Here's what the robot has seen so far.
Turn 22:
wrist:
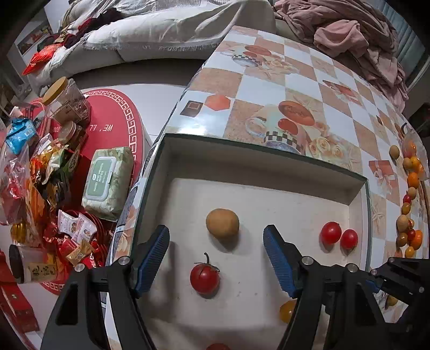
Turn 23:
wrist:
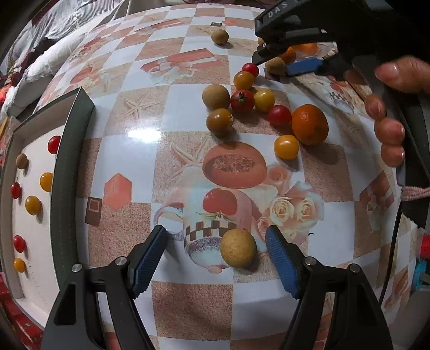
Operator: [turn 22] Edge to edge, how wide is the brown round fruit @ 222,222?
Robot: 2.5 centimetres
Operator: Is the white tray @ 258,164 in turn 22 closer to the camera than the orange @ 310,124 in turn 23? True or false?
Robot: False
